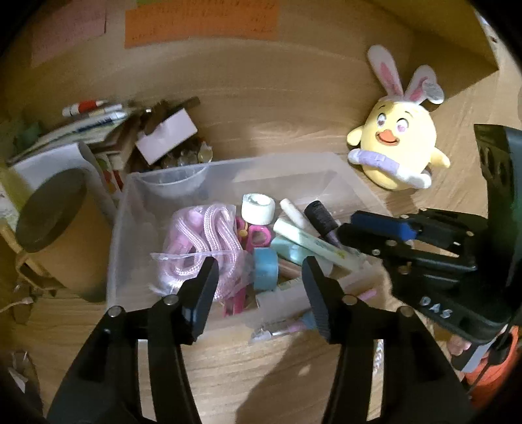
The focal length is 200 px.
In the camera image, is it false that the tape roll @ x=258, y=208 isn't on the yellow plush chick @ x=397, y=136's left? Yes.
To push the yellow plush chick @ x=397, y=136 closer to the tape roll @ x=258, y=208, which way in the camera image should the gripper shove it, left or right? Left.
